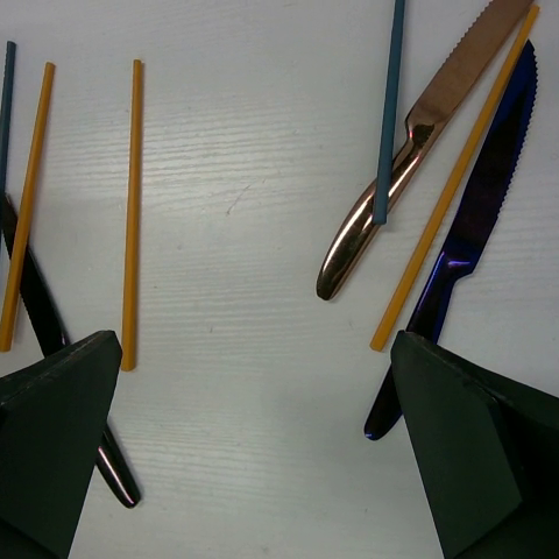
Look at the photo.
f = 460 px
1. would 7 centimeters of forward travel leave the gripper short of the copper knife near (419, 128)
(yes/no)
Yes
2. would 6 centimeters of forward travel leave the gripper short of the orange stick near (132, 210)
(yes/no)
Yes
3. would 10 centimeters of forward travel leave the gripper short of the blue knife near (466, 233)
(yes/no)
No
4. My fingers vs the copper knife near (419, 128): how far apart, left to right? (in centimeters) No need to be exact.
Approximately 8 centimeters to the right.
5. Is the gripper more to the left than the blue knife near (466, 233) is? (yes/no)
Yes
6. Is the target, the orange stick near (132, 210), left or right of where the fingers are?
Left, I think.
